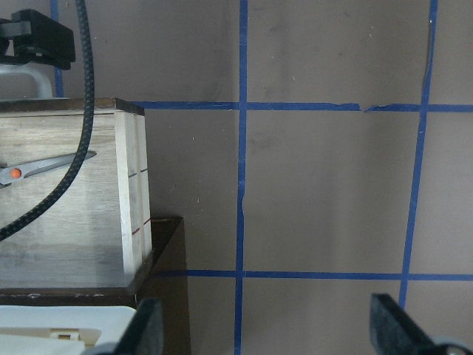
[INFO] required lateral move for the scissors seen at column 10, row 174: left
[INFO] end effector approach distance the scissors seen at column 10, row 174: 19.4 cm
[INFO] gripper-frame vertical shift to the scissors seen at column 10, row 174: up 4.2 cm
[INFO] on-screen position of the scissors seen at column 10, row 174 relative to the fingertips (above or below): above
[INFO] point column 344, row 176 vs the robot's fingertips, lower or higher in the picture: higher
